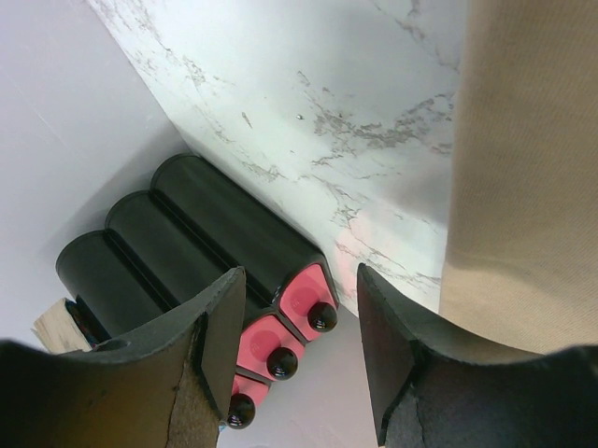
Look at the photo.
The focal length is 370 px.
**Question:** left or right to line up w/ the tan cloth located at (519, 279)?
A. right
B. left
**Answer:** A

